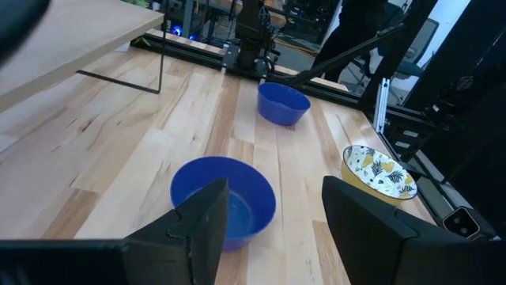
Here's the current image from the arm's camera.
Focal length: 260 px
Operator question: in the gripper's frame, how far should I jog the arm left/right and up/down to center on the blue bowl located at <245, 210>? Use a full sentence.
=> The sideways and vertical offset from the gripper's axis to the blue bowl located at <245, 210> is 2.3 centimetres to the left and 13.8 centimetres down.
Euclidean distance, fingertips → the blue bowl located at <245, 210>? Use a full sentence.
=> Measured from the fingertips, the blue bowl located at <245, 210> is 23.5 centimetres away.
